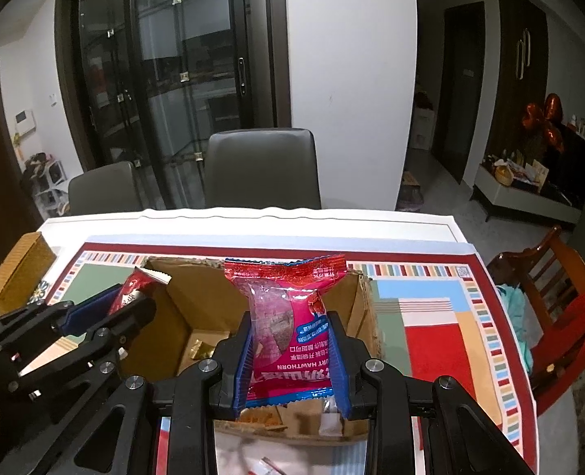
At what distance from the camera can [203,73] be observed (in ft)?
3.511

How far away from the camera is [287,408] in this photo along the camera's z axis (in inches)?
9.53

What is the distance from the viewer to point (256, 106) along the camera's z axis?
46.72 inches

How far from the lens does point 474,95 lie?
5.583 ft

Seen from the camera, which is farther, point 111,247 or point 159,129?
point 159,129

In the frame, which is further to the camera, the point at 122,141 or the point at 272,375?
the point at 122,141

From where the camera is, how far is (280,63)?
95.0cm

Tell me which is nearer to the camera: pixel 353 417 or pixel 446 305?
pixel 353 417

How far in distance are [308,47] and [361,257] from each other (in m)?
0.985

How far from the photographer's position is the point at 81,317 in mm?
105

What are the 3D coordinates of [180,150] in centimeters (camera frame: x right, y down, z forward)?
(-69.7, -55.1, 139.7)

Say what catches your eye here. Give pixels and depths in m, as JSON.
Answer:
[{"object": "patterned tablecloth", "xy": [429, 312], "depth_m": 0.343}, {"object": "pink hawthorn packet", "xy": [287, 316], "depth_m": 0.108}]

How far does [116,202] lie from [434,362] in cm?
92.9

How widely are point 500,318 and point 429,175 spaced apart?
8.125ft

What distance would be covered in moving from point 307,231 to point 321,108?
82.7cm

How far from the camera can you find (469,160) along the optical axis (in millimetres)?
2001

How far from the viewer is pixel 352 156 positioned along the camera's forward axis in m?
1.211

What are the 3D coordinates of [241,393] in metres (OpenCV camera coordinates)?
(-0.017, 0.052, 0.071)
